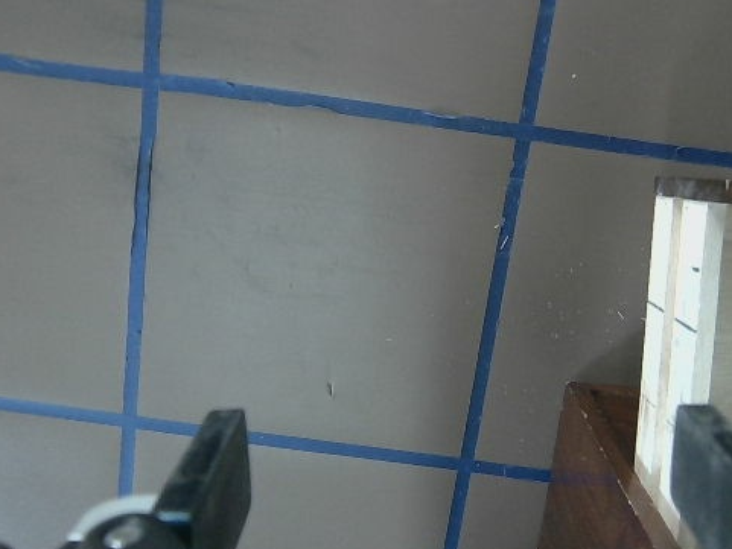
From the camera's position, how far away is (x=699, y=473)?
0.408ft

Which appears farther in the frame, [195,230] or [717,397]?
[195,230]

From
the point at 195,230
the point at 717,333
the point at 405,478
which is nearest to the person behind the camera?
the point at 717,333

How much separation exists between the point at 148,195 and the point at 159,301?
71 mm

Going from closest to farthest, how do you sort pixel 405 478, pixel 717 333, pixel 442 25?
1. pixel 717 333
2. pixel 442 25
3. pixel 405 478

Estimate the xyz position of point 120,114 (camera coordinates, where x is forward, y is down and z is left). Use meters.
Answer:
(0.452, -0.101, 0.155)

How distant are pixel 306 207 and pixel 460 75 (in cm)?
12.9

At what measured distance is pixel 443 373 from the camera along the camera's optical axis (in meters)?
0.48

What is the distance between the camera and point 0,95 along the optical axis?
45.3cm

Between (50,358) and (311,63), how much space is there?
26.4cm

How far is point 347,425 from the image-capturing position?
0.49m

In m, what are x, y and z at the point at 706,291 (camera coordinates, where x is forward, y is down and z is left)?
(0.324, 0.008, -0.160)

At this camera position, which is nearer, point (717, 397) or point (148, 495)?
point (717, 397)

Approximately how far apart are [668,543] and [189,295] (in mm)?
318

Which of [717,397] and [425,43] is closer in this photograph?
[717,397]

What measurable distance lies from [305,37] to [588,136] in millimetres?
189

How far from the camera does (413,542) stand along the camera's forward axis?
0.51m

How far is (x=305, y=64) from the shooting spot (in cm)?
43.9

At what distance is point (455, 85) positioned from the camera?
43.8 cm

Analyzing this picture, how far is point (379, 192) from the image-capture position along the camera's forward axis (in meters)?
0.46

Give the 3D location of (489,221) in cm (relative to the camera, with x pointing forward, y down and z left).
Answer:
(45.6, -3.5, -8.0)

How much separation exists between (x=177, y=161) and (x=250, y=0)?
0.364ft

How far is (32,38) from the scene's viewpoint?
0.44 meters
